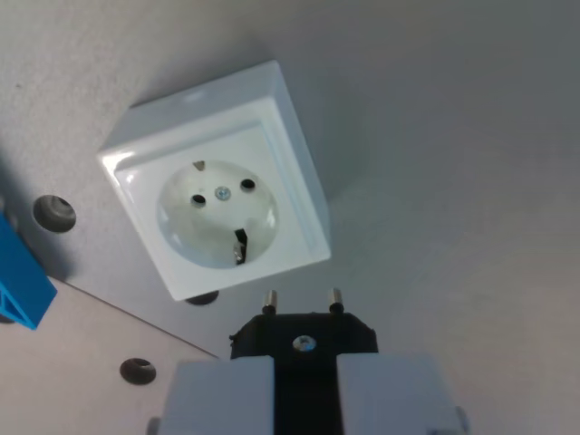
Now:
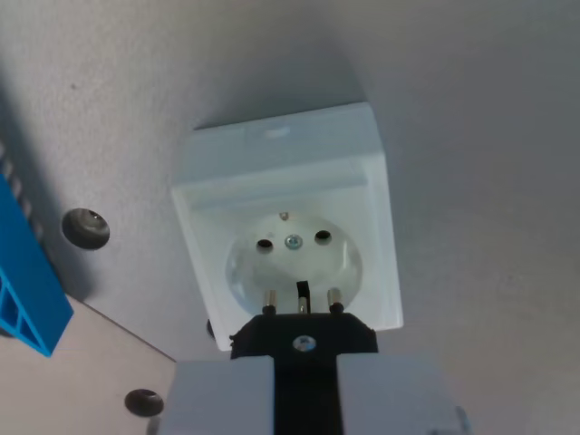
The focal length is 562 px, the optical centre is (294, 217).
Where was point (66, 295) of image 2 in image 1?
[48, 277]
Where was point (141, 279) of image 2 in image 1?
[112, 254]
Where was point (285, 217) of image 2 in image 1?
[200, 167]
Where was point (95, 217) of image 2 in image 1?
[62, 202]
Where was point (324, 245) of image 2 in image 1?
[251, 193]
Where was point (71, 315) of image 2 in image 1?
[54, 294]
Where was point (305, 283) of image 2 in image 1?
[242, 230]
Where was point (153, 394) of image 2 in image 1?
[147, 364]
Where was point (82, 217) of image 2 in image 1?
[52, 205]
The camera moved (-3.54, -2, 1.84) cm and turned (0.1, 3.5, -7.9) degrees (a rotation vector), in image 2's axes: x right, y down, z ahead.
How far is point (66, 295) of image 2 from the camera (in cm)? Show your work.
In image 1: (48, 277)
Lens distortion: small
With the camera's turn undone = (48, 277) rotated by (-0.1, -3.5, 7.9) degrees = (0, 242)
Disparity in x = 0 - 66 = -66 px
Pixels from centre = 0 - 294 = -294 px
Depth = (focal length · move right - pixels from centre · move ahead) / disparity = (562 · (-3.54) - (-294) · 1.84) / (-66) = (-1989.48 - (-540.96)) / (-66) = -1448.52 / (-66) = 21.9 cm
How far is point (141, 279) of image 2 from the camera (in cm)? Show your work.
In image 1: (112, 254)
Lens distortion: small
With the camera's turn undone = (112, 254) rotated by (-0.1, -3.5, 7.9) degrees = (70, 227)
Disparity in x = 70 - 141 = -71 px
Pixels from centre = 70 - 294 = -224 px
Depth = (focal length · move right - pixels from centre · move ahead) / disparity = (562 · (-3.54) - (-224) · 1.84) / (-71) = (-1989.48 - (-412.16)) / (-71) = -1577.32 / (-71) = 22.2 cm
